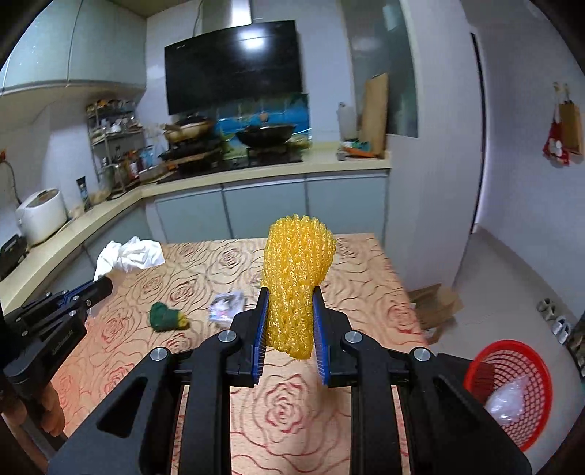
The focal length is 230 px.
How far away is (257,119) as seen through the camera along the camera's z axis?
4.218 ft

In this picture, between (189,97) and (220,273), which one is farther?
(189,97)

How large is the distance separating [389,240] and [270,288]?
1029 mm

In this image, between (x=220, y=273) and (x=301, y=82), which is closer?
(x=220, y=273)

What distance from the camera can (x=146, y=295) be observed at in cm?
40.1

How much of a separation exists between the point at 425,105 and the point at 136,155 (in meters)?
1.565

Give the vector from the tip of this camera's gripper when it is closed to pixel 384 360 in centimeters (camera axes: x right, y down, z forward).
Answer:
(3.0, 0.3, -6.8)

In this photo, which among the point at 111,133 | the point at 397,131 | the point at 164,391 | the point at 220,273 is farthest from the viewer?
the point at 111,133

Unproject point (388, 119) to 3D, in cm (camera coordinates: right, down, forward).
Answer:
(43.5, -53.5, 83.0)

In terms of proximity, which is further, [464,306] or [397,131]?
[464,306]

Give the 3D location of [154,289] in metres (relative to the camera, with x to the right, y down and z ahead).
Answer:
(-0.298, 0.109, 0.418)

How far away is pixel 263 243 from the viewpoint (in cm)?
55.5

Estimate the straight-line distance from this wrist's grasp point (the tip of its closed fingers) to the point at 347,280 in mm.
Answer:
297

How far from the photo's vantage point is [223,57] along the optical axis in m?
0.964

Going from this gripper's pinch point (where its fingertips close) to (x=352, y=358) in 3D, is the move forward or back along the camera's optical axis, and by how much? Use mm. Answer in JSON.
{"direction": "back", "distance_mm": 61}

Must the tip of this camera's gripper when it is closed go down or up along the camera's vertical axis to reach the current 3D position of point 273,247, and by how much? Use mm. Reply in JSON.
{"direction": "up", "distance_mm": 32}

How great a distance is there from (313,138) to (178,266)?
1198mm

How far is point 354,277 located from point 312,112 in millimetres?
1234

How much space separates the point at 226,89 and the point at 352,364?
1445 mm

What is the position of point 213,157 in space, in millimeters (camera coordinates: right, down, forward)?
(-409, -436, 1089)

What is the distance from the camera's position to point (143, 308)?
1.202 feet

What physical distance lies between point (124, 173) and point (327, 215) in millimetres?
1138

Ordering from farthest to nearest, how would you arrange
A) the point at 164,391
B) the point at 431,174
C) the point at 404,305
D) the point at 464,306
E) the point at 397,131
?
1. the point at 464,306
2. the point at 397,131
3. the point at 431,174
4. the point at 404,305
5. the point at 164,391

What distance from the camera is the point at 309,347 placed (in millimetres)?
97

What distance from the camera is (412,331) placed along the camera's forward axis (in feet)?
0.915

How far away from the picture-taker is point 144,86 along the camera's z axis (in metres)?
1.045

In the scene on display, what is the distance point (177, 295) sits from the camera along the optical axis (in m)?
0.403
